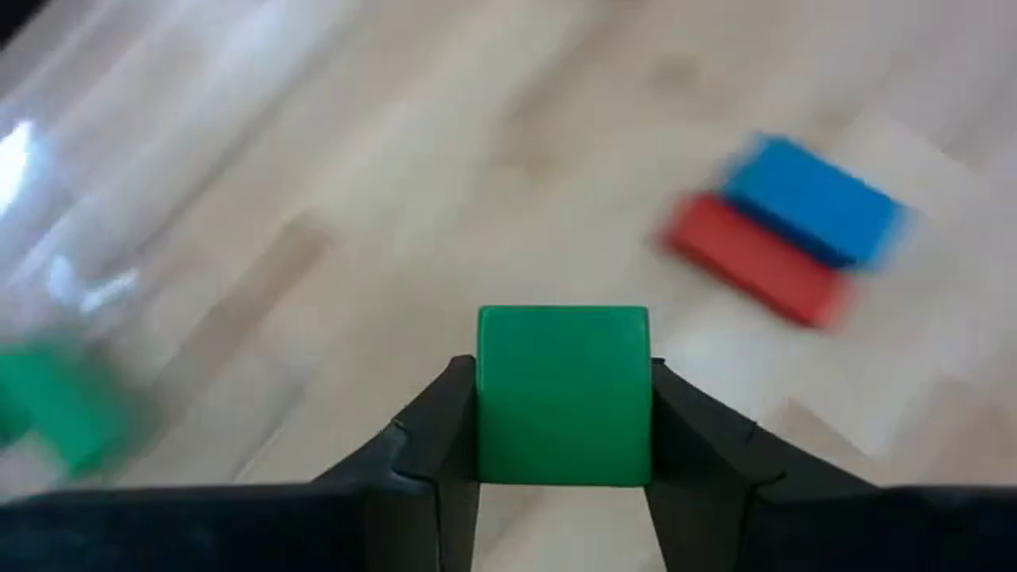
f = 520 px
I want the one farther from the camera, the red block @ (757, 261) or the green block @ (563, 355).
=> The red block.
In the real world, how wide is the green block @ (563, 355)?
=> Roughly 30 mm.
Quick check: width of the blue block @ (788, 189)?
=> Roughly 32 mm.
Please estimate how far the red block @ (757, 261) lies from the blue block @ (788, 189).
=> Roughly 30 mm.
Measure the red block @ (757, 261) for me, longest side.
=> Roughly 74 mm.
wondering how long the blue block @ (788, 189) is
=> Roughly 61 mm.
